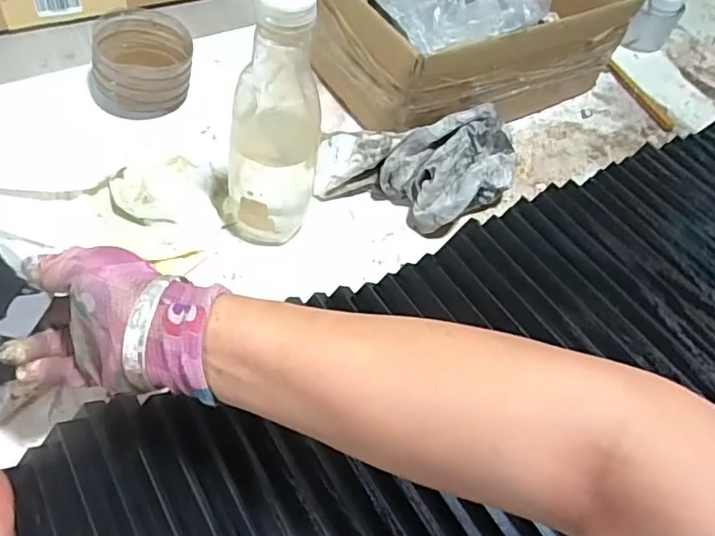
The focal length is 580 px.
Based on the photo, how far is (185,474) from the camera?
0.36 metres

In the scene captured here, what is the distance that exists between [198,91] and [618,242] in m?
0.45

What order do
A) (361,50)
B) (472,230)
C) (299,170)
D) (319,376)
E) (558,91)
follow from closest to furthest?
(319,376)
(299,170)
(472,230)
(361,50)
(558,91)

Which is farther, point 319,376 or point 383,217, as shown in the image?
point 383,217

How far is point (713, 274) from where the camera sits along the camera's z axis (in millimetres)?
523

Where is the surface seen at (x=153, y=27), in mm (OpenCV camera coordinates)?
(-224, -264, 608)

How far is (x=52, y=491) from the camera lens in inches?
13.42

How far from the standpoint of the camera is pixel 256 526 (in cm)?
35.0

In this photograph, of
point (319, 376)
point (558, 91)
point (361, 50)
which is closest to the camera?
point (319, 376)

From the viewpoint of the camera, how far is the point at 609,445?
0.726ft

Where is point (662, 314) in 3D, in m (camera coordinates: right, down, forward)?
(0.247, 0.037, 0.491)

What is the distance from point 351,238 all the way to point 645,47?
1.963 feet

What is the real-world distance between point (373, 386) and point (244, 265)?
281mm

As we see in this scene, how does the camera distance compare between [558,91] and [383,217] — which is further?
[558,91]

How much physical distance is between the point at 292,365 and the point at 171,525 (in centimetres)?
15.1

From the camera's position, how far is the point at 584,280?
49.8 cm

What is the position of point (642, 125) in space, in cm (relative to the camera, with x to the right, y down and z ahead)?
(34.5, -17.5, 72.5)

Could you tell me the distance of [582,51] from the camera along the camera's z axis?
0.66 metres

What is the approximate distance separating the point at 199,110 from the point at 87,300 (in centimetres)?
37.5

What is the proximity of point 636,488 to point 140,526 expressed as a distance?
26.8cm

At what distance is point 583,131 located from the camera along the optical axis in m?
0.70

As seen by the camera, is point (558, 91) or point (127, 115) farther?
point (558, 91)

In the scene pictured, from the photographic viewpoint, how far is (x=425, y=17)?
53.2 centimetres
